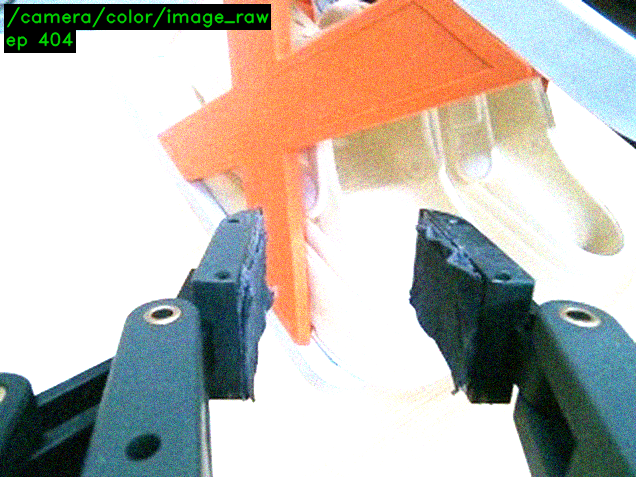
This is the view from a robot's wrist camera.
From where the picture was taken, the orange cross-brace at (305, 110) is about 145 millimeters away.
